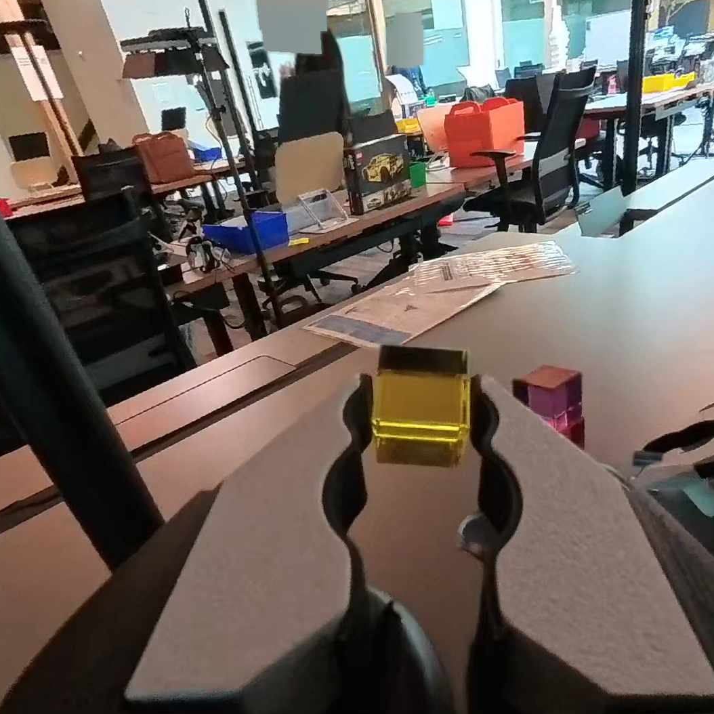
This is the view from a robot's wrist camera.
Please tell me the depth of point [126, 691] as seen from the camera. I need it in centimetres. 6.2cm.
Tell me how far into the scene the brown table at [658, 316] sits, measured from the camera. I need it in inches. 28.6in.
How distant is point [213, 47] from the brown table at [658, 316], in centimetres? 177.7cm.
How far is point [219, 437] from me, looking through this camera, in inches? 26.4in.
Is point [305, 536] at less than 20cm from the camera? Yep.
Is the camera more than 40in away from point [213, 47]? Yep.
